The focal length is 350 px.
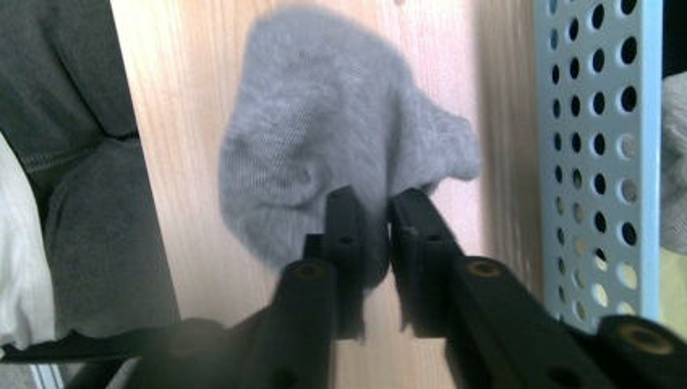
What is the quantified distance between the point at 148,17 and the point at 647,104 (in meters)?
0.220

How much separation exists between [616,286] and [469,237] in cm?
7.4

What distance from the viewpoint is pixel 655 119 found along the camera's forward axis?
0.102m

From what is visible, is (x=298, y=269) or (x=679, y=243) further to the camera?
(x=679, y=243)

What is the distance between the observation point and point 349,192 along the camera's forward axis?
0.373ft

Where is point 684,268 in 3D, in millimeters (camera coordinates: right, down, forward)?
(180, 39, 184)

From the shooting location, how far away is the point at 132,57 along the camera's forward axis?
18.9 centimetres

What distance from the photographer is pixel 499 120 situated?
184 mm

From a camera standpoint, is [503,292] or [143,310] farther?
[143,310]

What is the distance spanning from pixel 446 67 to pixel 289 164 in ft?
0.324

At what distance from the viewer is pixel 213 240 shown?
0.676 feet

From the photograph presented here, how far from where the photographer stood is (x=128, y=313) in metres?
0.312

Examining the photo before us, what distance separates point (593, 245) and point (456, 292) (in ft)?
0.356

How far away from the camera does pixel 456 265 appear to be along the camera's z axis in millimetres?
72

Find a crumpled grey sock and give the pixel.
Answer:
[324, 146]

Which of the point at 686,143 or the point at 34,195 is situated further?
the point at 34,195

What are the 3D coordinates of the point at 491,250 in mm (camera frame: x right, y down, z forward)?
(83, 32, 197)

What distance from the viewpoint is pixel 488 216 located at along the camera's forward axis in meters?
0.193
